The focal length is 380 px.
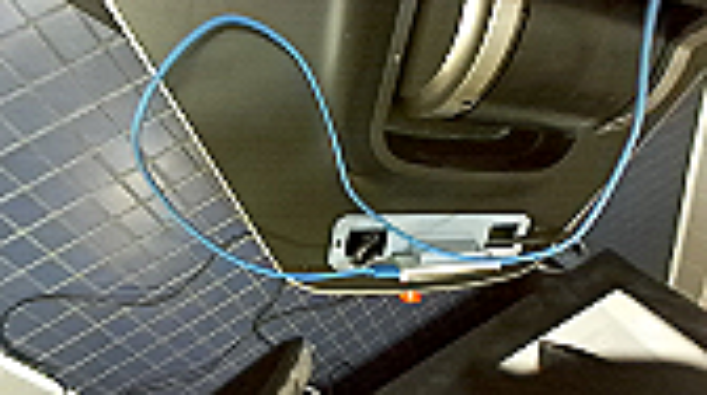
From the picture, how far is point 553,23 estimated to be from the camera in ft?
0.66

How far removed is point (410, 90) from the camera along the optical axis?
24.4cm

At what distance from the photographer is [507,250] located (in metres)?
0.39

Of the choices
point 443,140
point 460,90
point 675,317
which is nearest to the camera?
point 460,90

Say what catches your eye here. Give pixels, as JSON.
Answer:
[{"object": "blue cable", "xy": [326, 115]}]

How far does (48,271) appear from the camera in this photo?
0.58 meters

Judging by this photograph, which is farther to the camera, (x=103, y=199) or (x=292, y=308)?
(x=292, y=308)

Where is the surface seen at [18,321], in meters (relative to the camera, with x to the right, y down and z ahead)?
(-0.527, 0.182, 0.600)

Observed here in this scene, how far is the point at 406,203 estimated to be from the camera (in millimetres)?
330

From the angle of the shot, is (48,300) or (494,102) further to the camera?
(48,300)

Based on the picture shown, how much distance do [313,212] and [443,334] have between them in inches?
34.57

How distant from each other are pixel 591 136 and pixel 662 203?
98.7 cm

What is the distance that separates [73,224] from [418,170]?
536 mm

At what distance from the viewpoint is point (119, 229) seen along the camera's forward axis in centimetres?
58.6

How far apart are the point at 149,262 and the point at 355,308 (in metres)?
0.45

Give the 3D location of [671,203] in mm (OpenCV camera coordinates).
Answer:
(947, -13, 1102)

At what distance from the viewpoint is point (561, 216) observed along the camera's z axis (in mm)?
413

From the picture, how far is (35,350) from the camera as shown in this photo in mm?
639
